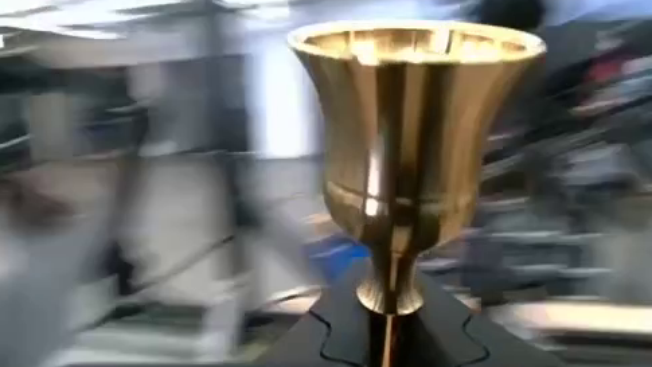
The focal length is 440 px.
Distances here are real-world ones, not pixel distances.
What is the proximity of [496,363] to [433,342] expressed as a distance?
0.47 inches

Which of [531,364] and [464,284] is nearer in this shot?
[531,364]

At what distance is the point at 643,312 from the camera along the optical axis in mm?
672

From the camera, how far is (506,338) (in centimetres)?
6.4

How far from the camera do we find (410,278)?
7.4cm

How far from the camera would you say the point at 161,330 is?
0.753 metres

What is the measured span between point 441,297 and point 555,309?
0.740 metres

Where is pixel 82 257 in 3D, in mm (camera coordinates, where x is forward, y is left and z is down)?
(747, 419, 128)

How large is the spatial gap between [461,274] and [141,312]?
0.597 meters

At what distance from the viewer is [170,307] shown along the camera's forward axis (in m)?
0.832

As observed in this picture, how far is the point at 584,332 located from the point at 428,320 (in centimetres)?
68.9

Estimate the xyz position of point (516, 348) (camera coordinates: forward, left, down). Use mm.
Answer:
(61, -27, 24)

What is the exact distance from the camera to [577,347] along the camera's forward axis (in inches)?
23.01

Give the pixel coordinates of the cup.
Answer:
(414,117)

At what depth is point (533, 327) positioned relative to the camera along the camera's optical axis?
25.39 inches

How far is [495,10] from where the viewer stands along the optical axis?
0.343 metres
